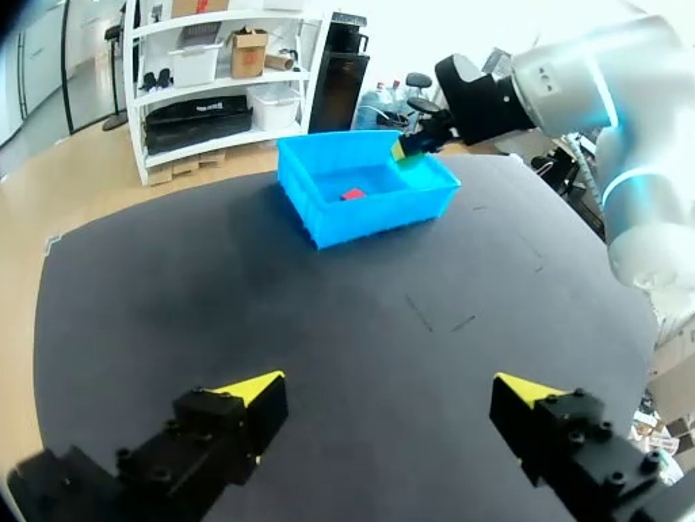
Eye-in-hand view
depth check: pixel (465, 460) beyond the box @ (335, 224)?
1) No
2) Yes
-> 1) No
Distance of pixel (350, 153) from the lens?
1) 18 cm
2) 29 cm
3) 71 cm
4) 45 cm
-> 4) 45 cm
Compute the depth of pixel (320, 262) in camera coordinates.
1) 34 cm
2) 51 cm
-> 1) 34 cm
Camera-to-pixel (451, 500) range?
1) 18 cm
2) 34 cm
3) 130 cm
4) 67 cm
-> 1) 18 cm
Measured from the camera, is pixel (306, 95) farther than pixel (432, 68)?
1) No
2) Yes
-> 1) No
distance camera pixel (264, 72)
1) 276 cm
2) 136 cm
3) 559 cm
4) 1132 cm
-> 2) 136 cm
